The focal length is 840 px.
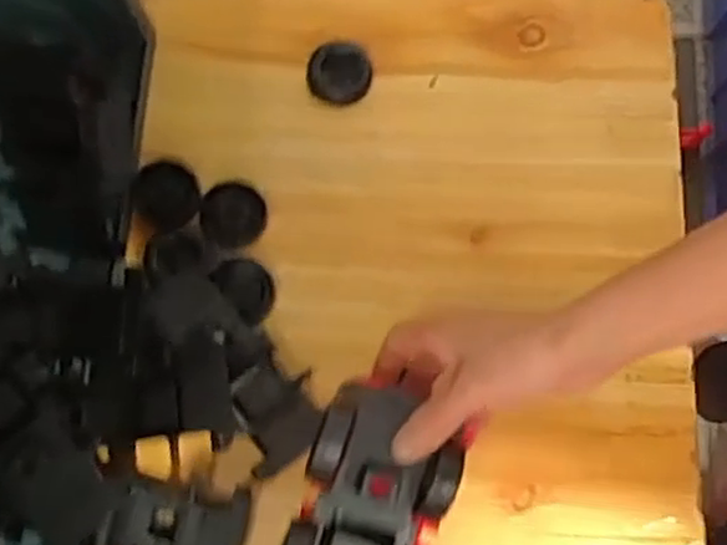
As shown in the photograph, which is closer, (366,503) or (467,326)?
(366,503)

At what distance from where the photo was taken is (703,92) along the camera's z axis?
1188 mm

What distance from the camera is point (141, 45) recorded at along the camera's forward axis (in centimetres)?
61.0

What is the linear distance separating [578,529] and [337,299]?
22.9 centimetres

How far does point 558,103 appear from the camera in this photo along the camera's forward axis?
2.048ft

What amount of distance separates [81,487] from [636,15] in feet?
1.704

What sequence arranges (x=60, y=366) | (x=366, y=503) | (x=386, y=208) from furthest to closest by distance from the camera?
(x=386, y=208), (x=60, y=366), (x=366, y=503)

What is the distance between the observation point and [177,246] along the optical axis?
59.8 centimetres

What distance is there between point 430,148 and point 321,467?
260 mm

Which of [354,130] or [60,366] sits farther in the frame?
[354,130]

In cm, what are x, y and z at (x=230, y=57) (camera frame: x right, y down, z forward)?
(-9.9, -16.1, 63.0)

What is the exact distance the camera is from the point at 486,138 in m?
0.620

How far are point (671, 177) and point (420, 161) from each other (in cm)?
18.5

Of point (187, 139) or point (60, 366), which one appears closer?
point (60, 366)

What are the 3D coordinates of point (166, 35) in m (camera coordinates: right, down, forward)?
(-0.146, -0.175, 0.623)

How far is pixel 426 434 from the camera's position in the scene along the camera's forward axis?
18.23 inches

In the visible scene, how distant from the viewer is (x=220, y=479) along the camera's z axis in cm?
56.6

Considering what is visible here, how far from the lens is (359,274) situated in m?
0.602

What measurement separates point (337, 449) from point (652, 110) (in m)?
0.353

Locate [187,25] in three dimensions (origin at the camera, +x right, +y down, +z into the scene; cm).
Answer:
(-13.2, -18.5, 63.0)

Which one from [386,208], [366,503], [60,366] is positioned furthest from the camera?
[386,208]

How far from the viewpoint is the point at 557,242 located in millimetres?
603

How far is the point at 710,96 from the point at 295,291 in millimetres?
833
